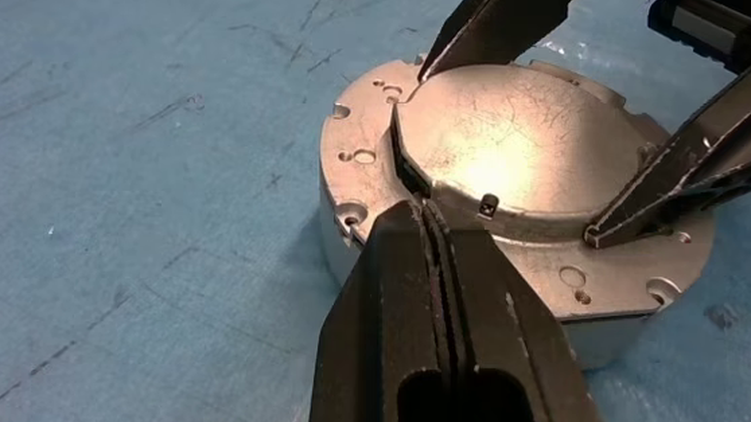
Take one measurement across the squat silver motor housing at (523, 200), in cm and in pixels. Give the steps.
Actual span: about 9.2 cm
Edges: (323, 130), (704, 263)
Span in the image = sqrt((704 - 323)^2 + (263 - 130)^2) = 404 px
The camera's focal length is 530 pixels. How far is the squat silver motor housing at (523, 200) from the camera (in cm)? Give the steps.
Depth = focal length * actual span / span in the image = 530 * 9.2 / 404 = 12.1 cm
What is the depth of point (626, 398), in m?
0.12
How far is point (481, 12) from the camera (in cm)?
14.2
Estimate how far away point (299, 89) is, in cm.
20.2
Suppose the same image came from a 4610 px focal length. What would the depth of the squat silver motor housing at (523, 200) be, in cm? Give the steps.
Depth = focal length * actual span / span in the image = 4610 * 9.2 / 404 = 105.0 cm
